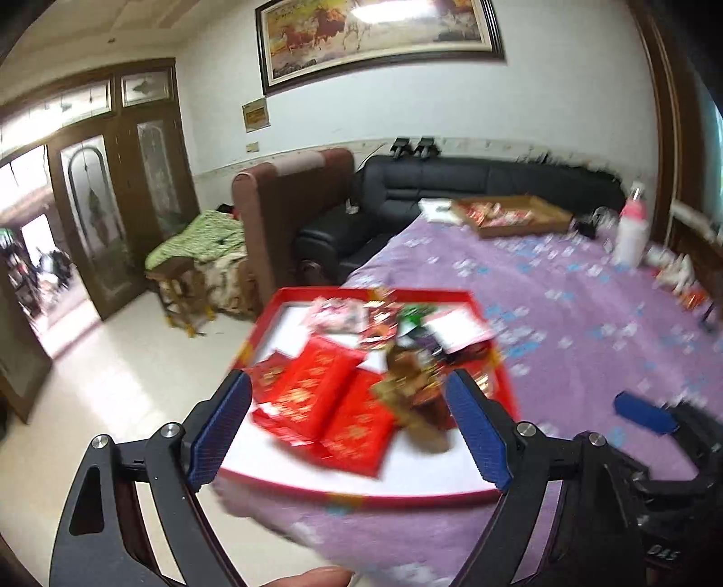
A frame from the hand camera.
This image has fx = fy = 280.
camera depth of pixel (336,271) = 1.4 m
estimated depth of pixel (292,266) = 1.5 m
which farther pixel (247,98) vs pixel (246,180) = Pixel (247,98)
